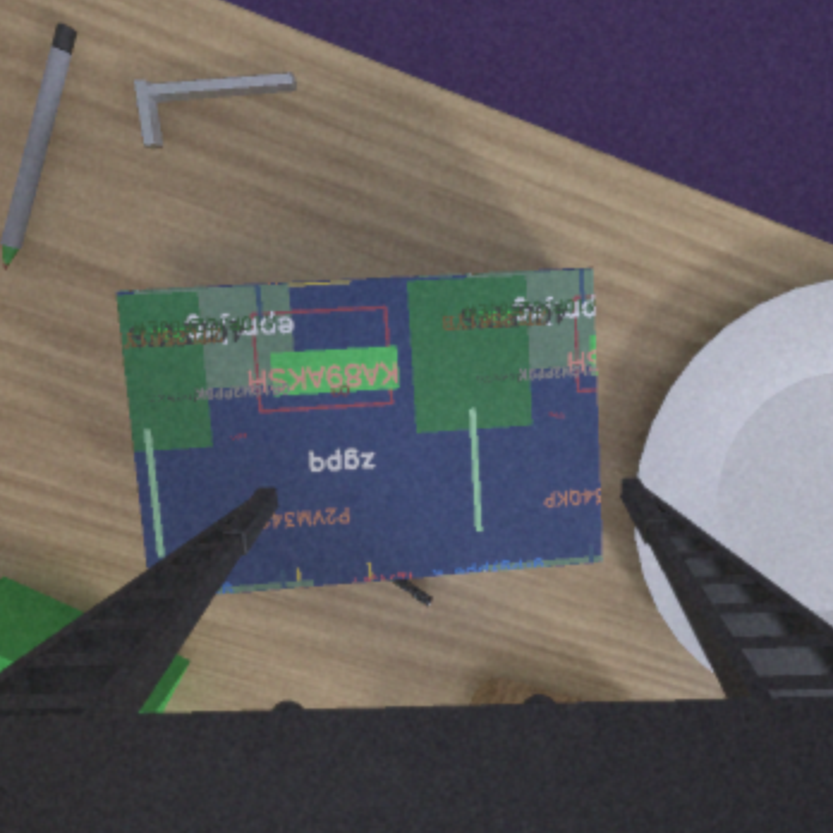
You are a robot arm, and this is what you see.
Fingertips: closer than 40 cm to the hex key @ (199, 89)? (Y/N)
Y.
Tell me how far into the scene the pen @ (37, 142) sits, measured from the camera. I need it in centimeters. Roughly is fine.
About 27 cm.
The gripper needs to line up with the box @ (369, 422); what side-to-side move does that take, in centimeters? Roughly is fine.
Left by 4 cm.
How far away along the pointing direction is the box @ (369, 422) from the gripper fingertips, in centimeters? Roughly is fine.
About 7 cm.
